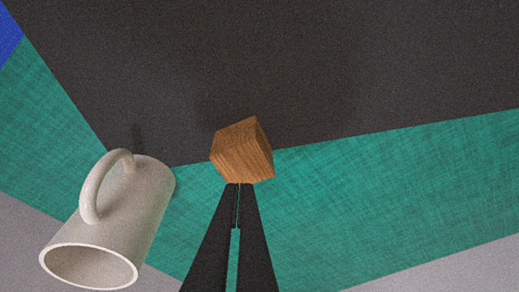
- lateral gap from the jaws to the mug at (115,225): left 9.7 centimetres
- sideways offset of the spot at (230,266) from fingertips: left 3.3 centimetres
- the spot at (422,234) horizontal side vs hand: right
